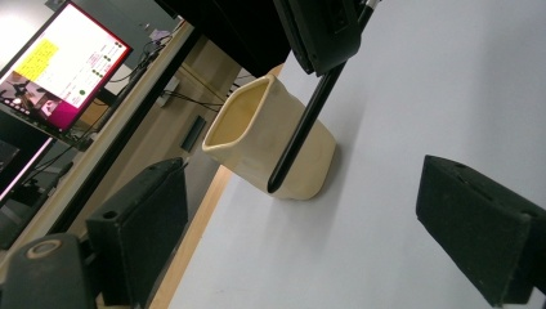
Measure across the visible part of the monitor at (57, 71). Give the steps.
Actual size ≈ 59.3 cm
Opposite edges: (22, 115), (97, 22)
Size in pixels = √((97 - 22)² + (115 - 22)²) = 119 px
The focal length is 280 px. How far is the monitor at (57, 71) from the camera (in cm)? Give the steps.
Distance = focal length × actual size / size in pixels = 280 × 59.3 / 119 = 139.5 cm
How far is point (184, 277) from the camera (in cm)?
37.5
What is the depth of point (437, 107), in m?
0.24
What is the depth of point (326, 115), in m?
0.35
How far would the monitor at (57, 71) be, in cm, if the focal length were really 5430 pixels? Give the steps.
Distance = focal length × actual size / size in pixels = 5430 × 59.3 / 119 = 2705.9 cm
